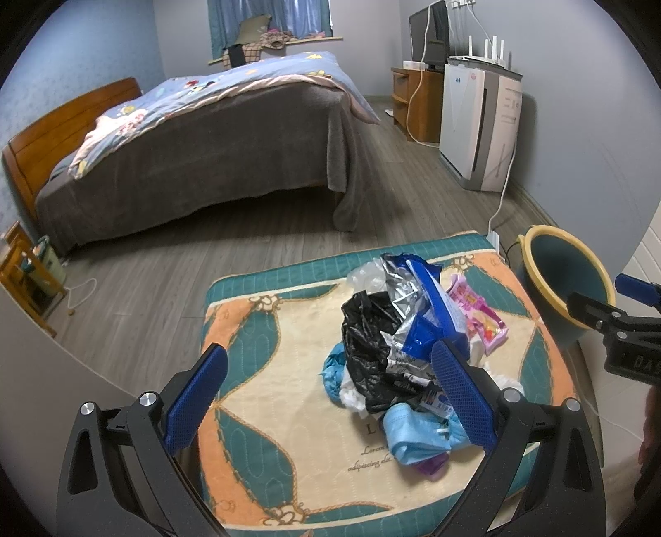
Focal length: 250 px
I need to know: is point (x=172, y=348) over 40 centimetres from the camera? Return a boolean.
true
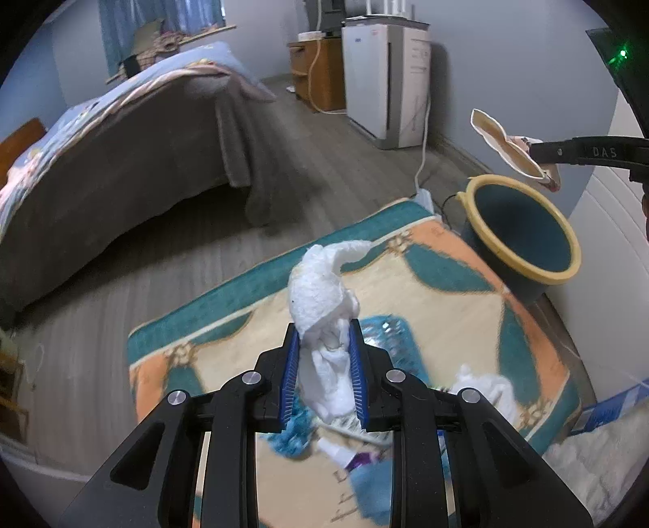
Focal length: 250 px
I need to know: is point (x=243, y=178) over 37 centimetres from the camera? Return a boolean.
true
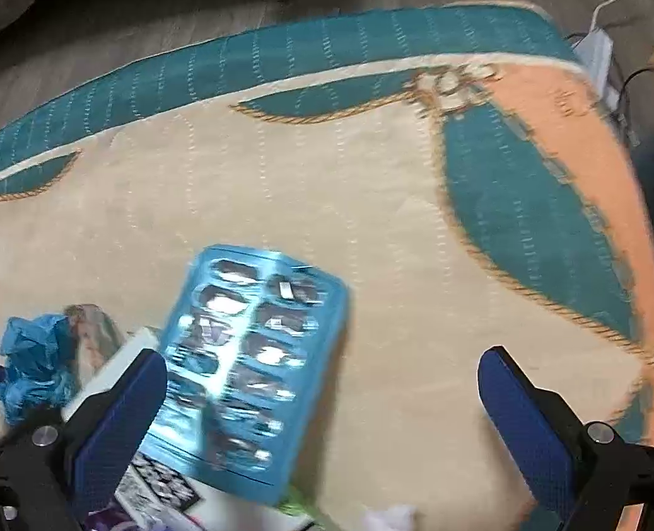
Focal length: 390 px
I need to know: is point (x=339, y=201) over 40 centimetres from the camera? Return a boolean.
false
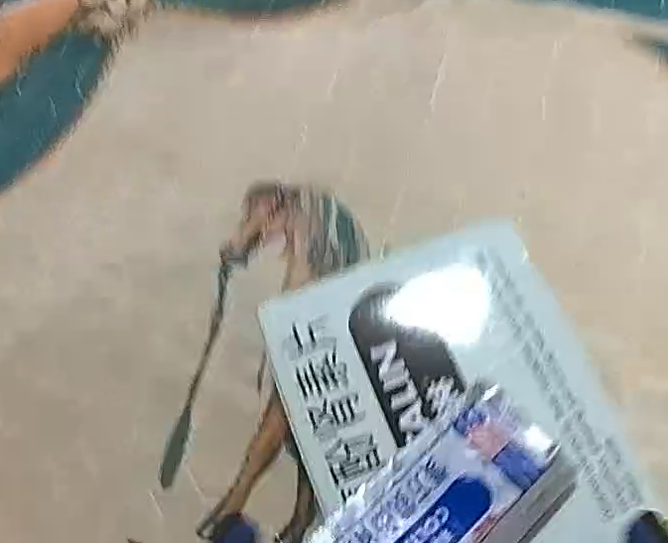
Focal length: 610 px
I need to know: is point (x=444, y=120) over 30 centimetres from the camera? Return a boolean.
false
